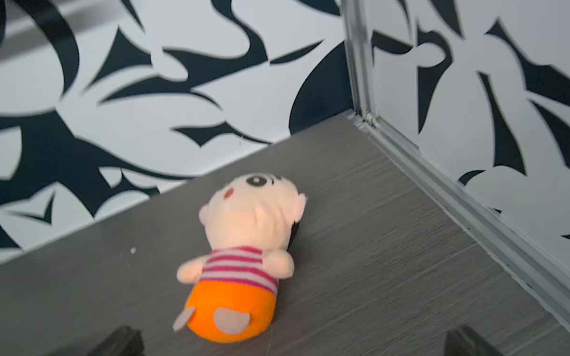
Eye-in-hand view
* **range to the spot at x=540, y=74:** 0.276 m
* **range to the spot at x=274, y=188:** 0.352 m
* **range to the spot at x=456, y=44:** 0.358 m
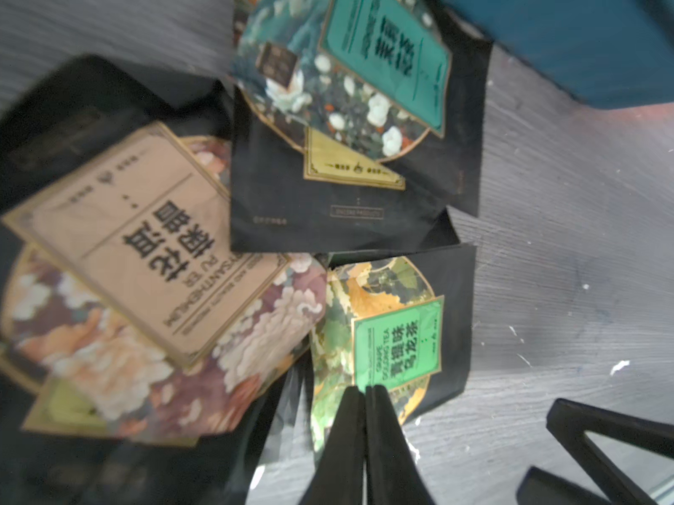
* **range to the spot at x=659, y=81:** 0.109 m
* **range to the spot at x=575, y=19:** 0.093 m
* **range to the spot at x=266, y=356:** 0.083 m
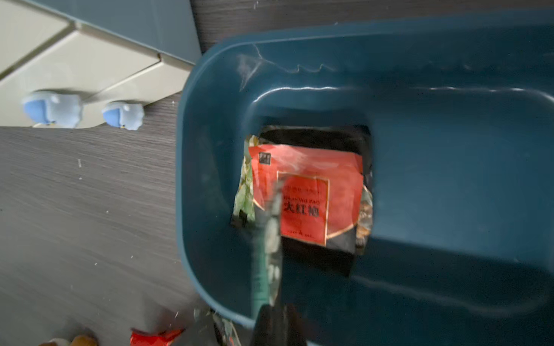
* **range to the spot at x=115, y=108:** 0.222 m
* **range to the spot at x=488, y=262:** 0.157 m
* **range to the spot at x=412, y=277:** 0.177 m
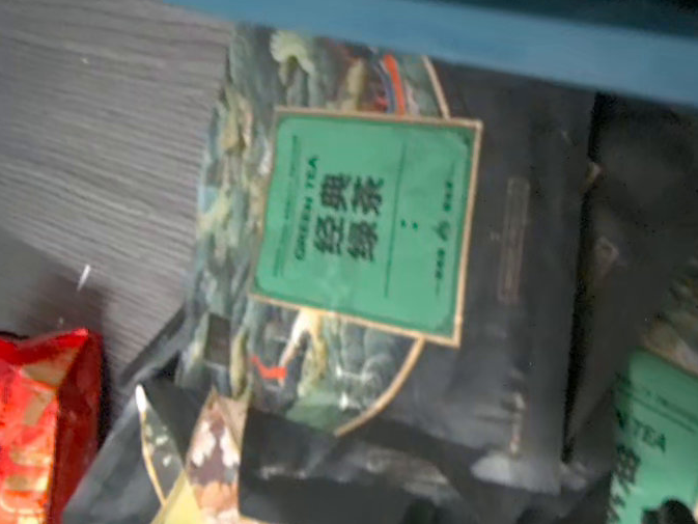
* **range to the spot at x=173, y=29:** 0.191 m
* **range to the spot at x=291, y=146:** 0.147 m
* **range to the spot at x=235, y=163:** 0.162 m
